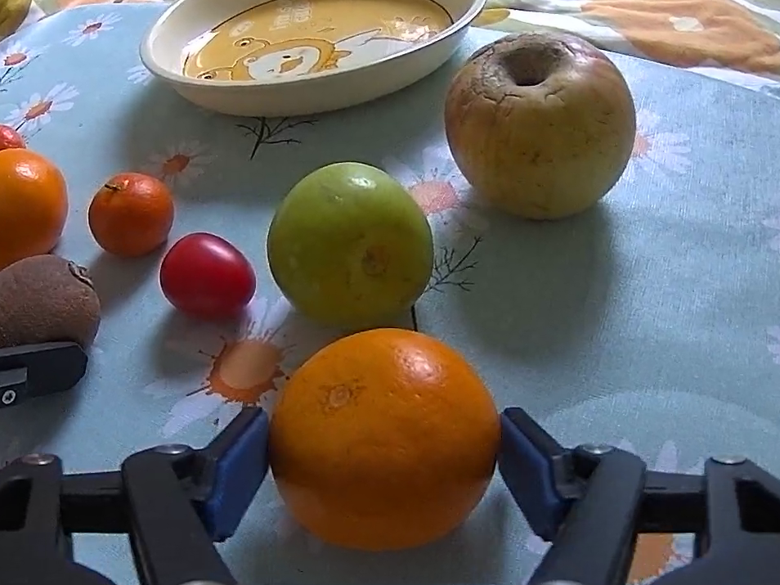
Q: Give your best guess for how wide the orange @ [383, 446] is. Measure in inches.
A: 1.9
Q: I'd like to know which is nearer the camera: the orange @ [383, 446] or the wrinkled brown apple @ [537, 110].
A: orange
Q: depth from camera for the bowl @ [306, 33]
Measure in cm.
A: 34.7
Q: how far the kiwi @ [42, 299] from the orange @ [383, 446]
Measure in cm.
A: 13.8
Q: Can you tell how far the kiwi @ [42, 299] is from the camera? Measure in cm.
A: 18.6
